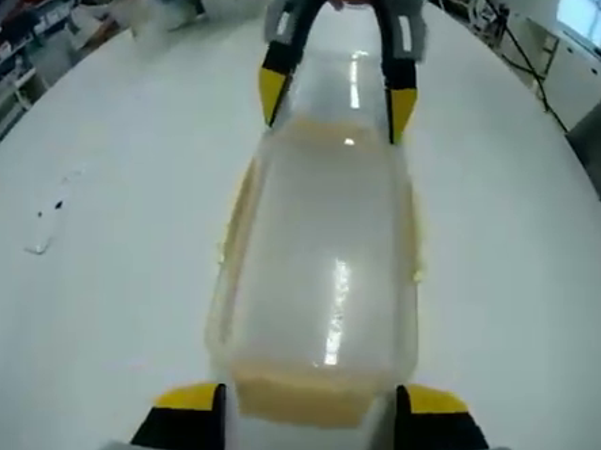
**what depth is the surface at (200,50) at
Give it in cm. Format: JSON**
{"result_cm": 40.6}

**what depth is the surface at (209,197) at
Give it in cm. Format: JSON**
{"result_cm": 20.0}

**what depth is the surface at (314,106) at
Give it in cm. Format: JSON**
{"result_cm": 26.0}

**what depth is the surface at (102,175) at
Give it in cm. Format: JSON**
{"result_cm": 23.4}

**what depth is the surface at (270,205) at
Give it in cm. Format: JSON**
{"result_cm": 18.5}

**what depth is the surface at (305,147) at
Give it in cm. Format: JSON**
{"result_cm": 21.6}

